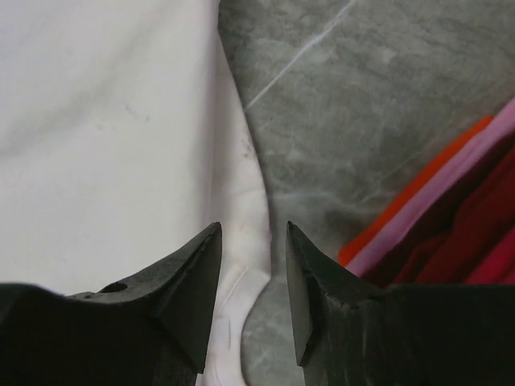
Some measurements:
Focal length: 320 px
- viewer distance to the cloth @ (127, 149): 20.2cm
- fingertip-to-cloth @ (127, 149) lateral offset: 8.3cm to the left
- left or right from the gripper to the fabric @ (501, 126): right
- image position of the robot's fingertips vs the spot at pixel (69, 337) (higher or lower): higher
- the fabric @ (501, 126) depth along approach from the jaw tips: 5.5cm
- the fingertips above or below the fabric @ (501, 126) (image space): below
